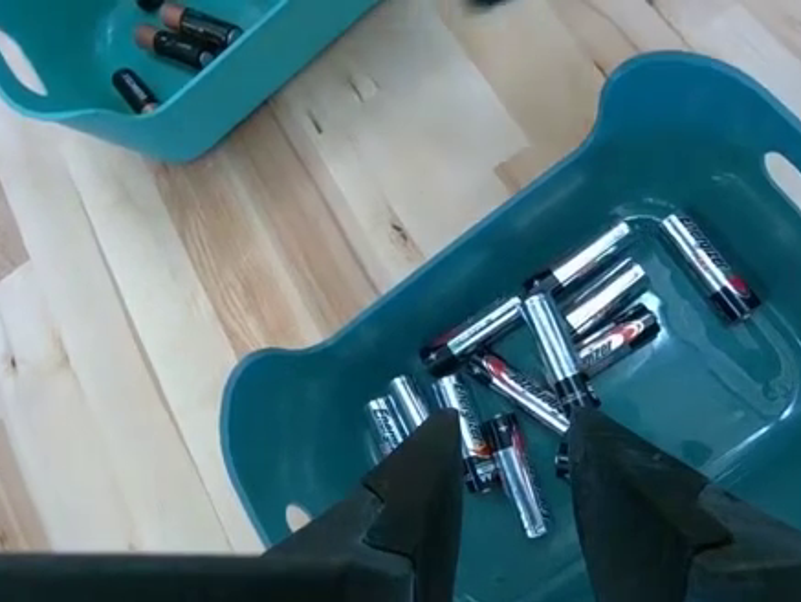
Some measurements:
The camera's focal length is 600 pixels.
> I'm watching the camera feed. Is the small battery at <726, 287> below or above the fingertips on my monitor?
above
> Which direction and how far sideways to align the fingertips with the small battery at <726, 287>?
right 3.6 in
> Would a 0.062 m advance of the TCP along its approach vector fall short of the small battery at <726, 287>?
yes
